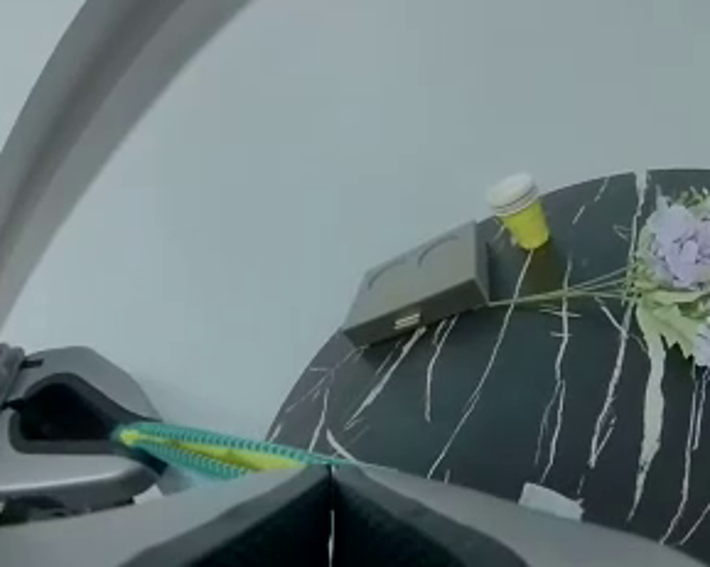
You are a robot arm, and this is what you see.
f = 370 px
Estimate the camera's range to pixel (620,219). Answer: 45.9 cm
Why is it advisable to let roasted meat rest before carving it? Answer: Resting allows the juices to redistribute, so that less liquid is lost when the meat is carved.
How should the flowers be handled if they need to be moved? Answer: They should be held gently by the stems so that the petals and leaves are not crushed.
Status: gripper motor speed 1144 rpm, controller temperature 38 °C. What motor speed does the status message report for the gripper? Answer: The status message reports a gripper motor speed of 1144 rpm.
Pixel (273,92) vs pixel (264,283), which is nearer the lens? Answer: pixel (273,92)
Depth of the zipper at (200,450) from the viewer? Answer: 13.2 cm
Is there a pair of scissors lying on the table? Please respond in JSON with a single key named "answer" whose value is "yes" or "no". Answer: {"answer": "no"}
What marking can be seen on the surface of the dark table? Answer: White, marble-like veins
